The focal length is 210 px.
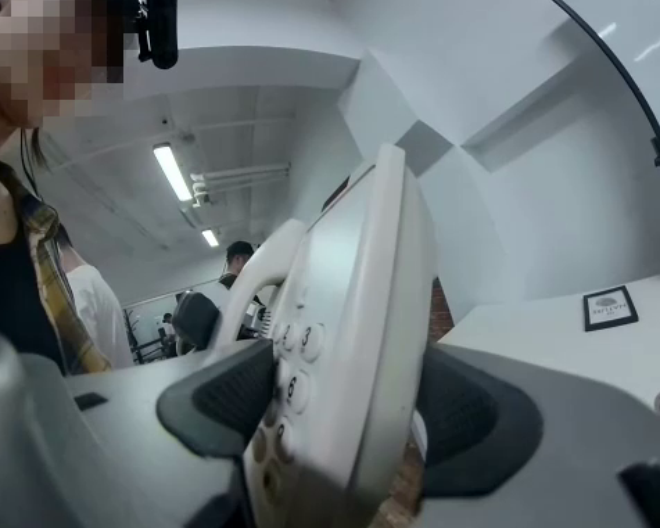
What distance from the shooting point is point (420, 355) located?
2.92 inches

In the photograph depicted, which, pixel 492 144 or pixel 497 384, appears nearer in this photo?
pixel 497 384

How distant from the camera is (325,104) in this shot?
151.5 cm

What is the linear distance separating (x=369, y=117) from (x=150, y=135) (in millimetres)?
2429

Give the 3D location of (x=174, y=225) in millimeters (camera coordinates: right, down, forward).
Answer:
(-3285, -741, 3798)

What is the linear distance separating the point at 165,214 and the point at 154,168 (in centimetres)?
135.1

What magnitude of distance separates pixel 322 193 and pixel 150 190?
284.3cm

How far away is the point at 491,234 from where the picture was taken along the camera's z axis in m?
0.726

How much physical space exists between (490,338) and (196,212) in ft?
12.460

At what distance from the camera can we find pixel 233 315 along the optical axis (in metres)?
0.153

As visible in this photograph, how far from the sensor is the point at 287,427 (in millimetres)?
74

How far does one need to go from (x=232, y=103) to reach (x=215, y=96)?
0.618 ft

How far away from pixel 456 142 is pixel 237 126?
2307 millimetres

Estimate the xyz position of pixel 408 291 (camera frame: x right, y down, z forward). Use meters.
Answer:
(0.029, 0.011, 0.075)

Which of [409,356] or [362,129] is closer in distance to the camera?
[409,356]

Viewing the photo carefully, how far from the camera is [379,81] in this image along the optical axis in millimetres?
747

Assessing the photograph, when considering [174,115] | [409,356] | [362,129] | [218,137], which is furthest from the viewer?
[218,137]

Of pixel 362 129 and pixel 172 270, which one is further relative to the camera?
pixel 172 270

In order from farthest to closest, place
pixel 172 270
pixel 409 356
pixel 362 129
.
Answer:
pixel 172 270 > pixel 362 129 > pixel 409 356

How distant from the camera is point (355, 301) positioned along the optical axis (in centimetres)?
6.6

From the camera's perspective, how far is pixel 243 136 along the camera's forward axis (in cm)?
217.5

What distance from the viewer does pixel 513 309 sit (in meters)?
0.670

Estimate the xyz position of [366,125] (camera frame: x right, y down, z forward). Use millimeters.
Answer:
(189, -710, 932)
